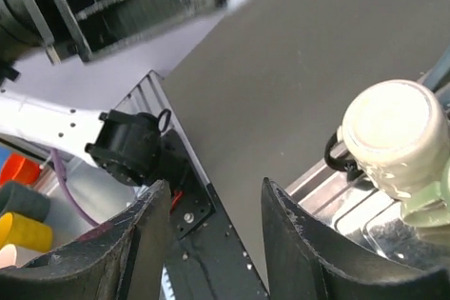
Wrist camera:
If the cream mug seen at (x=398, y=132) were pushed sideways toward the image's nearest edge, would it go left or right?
right

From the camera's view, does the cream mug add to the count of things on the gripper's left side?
no

